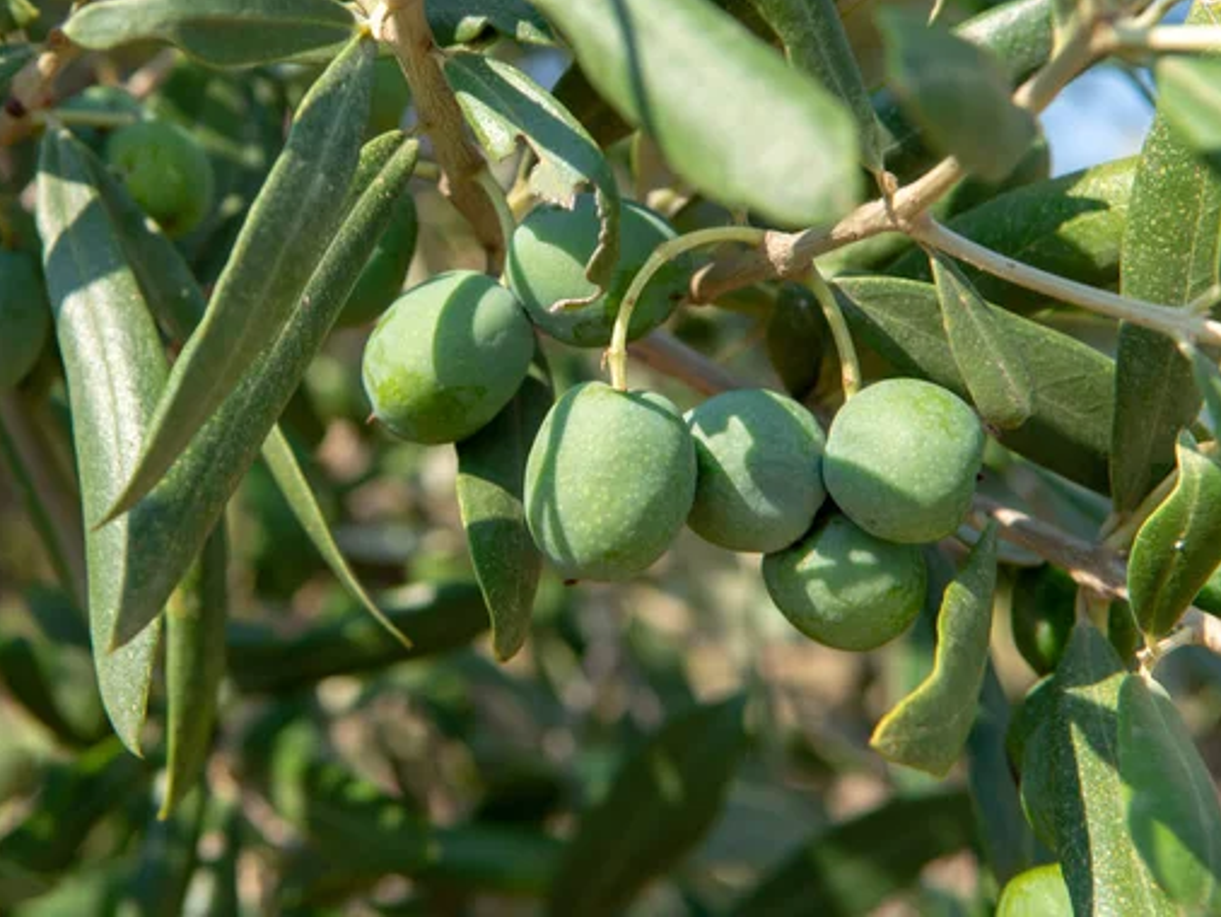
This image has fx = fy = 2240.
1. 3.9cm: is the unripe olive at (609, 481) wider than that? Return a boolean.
False
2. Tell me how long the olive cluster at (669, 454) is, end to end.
6.6cm.
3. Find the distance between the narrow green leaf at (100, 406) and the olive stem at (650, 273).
6.5cm.
